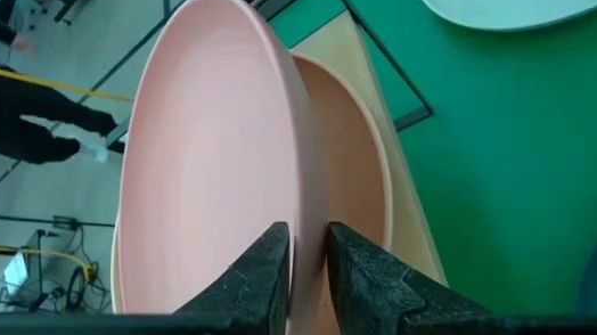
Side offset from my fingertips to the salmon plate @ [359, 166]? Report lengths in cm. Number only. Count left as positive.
-2.6
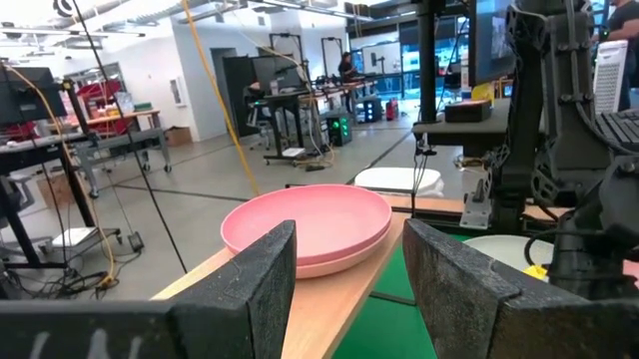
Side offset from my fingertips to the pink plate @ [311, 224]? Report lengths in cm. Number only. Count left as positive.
2.5
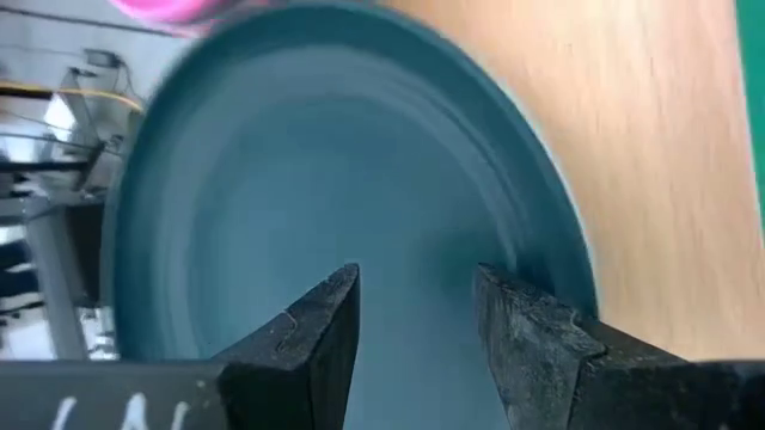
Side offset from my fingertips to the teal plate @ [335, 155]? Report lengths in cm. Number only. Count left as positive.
2.9
